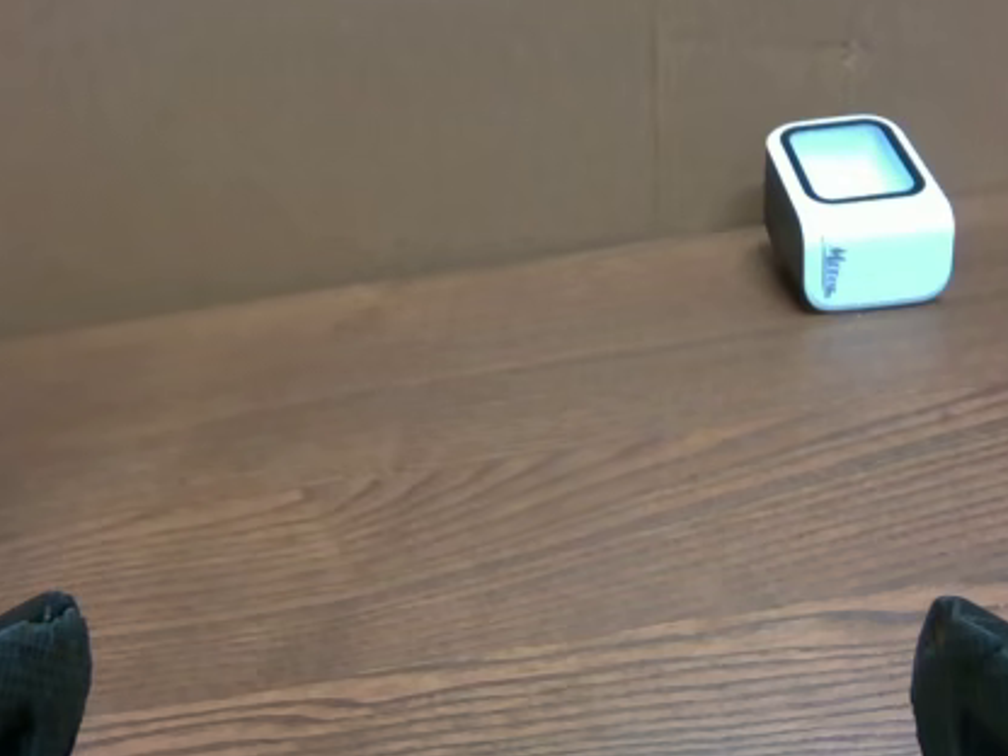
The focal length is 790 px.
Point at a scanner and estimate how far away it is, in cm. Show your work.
Location: (858, 214)
Opposite edges: (764, 220), (950, 205)
Span in pixels = √((950 − 764)² + (220 − 205)²) = 187 px
True span ≈ 11.3 cm
Distance = focal length × true span ÷ span in pixels = 790 × 11.3 ÷ 187 = 47.7 cm
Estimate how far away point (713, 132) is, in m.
0.597
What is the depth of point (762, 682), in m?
0.274
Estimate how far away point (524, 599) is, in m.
0.320
